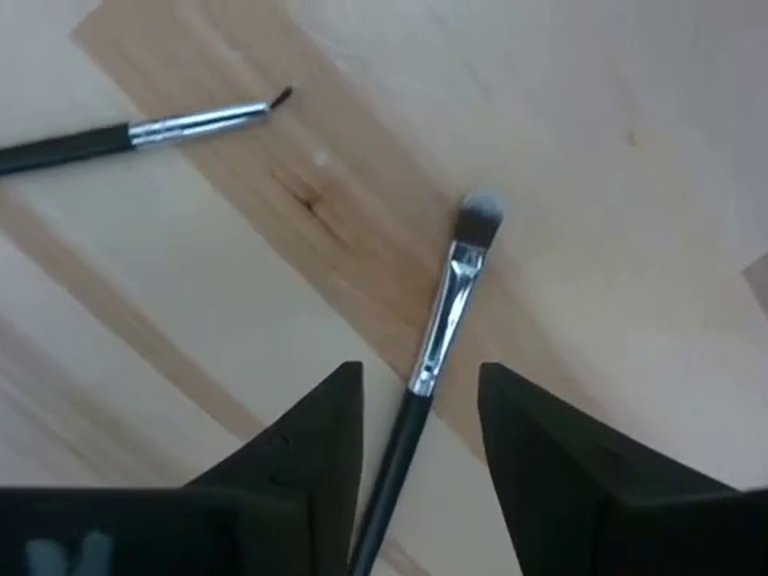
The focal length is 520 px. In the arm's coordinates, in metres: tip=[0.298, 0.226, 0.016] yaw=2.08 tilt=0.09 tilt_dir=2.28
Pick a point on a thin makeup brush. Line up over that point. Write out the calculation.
Thin makeup brush: at (117, 138)
Spot straight below the gripper: (407, 335)
Gap right in the image ~ -0.062 m
Gap up in the image ~ 0.049 m
Image right, in the arm's axes = (cos(yaw), sin(yaw)) = (cos(2.08), sin(2.08)) = (-0.487, 0.873)
Image up, in the arm's axes = (-sin(yaw), cos(yaw)) = (-0.873, -0.487)
Move = gap right * image right + gap up * image up = -0.062 * (-0.487, 0.873) + 0.049 * (-0.873, -0.487) = (-0.013, -0.078) m
Goal = tip + move = (0.298, 0.226) + (-0.013, -0.078) = (0.285, 0.148) m
Length of the move = sqrt((-0.013)**2 + (-0.078)**2) = 0.079 m
Lined up to begin with (within 0.02 m)? 0.079 >= 0.02, so no
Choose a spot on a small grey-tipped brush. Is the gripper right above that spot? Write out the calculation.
Small grey-tipped brush: at (479, 218)
Spot straight below the gripper: (407, 335)
Gap right in the image ~ 0.017 m
Gap up in the image ~ 0.030 m
Image right, in the arm's axes = (cos(yaw), sin(yaw)) = (cos(2.08), sin(2.08)) = (-0.487, 0.873)
Image up, in the arm's axes = (-sin(yaw), cos(yaw)) = (-0.873, -0.487)
Move = gap right * image right + gap up * image up = 0.017 * (-0.487, 0.873) + 0.030 * (-0.873, -0.487) = (-0.034, 0.000) m
Goal = tip + move = (0.298, 0.226) + (-0.034, 0.000) = (0.264, 0.226) m
Length of the move = sqrt((-0.034)**2 + 0.000**2) = 0.034 m
Lined up (within 0.02 m)? 0.034 >= 0.02, so no
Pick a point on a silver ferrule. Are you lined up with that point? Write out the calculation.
Silver ferrule: at (464, 263)
Spot straight below the gripper: (407, 335)
Gap right in the image ~ 0.014 m
Gap up in the image ~ 0.019 m
Image right, in the arm's axes = (cos(yaw), sin(yaw)) = (cos(2.08), sin(2.08)) = (-0.487, 0.873)
Image up, in the arm's axes = (-sin(yaw), cos(yaw)) = (-0.873, -0.487)
Move = gap right * image right + gap up * image up = 0.014 * (-0.487, 0.873) + 0.019 * (-0.873, -0.487) = (-0.023, 0.003) m
Goal = tip + move = (0.298, 0.226) + (-0.023, 0.003) = (0.275, 0.229) m
Length of the move = sqrt((-0.023)**2 + 0.003**2) = 0.023 m
Lined up (within 0.02 m)? 0.023 >= 0.02, so no
